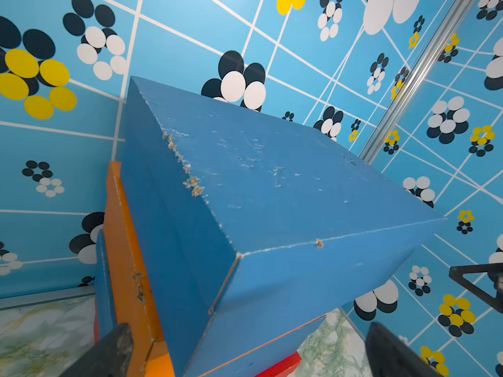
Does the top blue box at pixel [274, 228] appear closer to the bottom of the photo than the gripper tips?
No.
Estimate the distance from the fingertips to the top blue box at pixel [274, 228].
Around 5.3 cm to the top blue box at pixel [274, 228].
